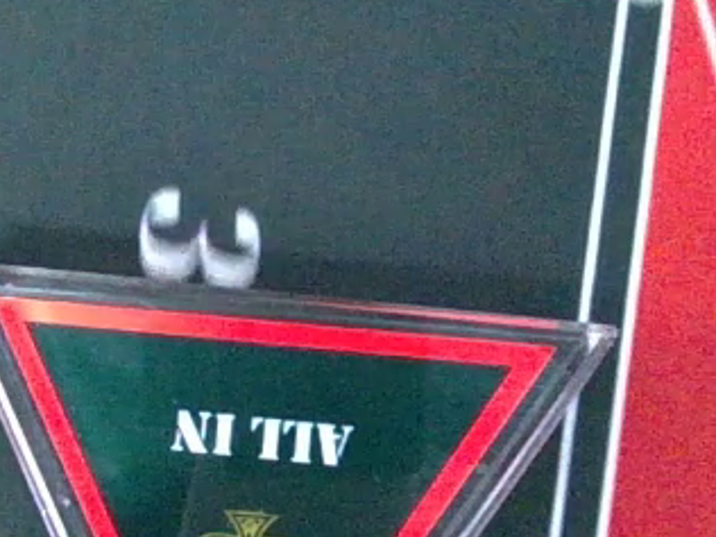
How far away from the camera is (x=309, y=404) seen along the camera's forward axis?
0.092m

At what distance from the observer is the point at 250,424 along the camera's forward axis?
91 mm

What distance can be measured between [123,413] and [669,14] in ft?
0.248

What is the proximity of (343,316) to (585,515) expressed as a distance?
3.5 cm

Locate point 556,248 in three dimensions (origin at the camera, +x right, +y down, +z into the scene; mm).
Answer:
(22, -2, 103)

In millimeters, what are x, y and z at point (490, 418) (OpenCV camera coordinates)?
(13, 16, 94)

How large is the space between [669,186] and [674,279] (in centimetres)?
1.0

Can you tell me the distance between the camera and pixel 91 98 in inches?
3.92

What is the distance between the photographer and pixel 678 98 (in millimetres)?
106

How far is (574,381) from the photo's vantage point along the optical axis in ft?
0.313

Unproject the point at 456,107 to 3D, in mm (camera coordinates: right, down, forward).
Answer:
(11, -18, 103)

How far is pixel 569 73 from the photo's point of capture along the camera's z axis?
10.5 centimetres

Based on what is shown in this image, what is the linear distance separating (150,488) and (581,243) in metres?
0.054

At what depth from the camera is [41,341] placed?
0.090 m

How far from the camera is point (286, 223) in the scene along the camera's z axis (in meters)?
0.100

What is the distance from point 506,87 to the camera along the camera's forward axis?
10.4 cm

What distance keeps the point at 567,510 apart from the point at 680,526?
12 mm

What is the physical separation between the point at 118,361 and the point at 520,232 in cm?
4.7
